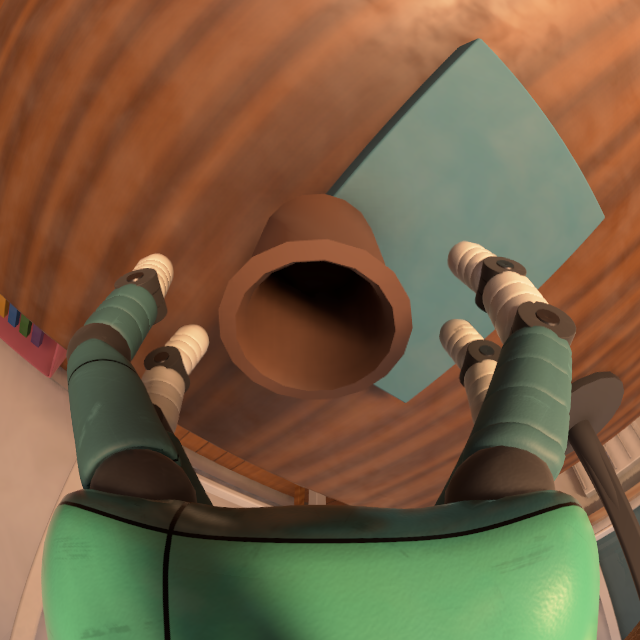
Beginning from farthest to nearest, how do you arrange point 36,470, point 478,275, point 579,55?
point 36,470
point 579,55
point 478,275

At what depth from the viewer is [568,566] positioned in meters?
0.02

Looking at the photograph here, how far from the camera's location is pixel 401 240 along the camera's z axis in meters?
0.20

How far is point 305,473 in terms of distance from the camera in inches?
15.80

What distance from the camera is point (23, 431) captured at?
101.7 cm

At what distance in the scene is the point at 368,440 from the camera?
0.36 meters

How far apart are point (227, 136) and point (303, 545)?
0.22 metres

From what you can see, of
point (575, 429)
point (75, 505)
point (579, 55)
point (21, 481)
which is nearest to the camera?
point (75, 505)

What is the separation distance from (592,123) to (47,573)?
33.8 centimetres

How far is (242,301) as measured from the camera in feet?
0.39

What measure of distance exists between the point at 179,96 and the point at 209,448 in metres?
1.78

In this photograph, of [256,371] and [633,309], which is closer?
[256,371]

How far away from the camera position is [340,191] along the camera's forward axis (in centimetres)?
18.0

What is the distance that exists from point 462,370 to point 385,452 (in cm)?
28.5

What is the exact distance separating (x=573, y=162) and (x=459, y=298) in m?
0.13

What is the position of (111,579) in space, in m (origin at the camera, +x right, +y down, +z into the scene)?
(-0.023, 0.028, 0.023)

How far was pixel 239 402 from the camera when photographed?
0.32 m

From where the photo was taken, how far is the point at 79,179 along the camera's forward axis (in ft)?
0.64

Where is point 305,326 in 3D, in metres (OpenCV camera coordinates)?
(-0.008, 0.003, 0.178)

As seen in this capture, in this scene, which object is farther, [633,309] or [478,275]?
[633,309]

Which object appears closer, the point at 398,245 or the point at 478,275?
the point at 478,275

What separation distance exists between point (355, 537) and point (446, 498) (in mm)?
24

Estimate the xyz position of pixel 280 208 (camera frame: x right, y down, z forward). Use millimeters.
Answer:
(-22, -62, 176)
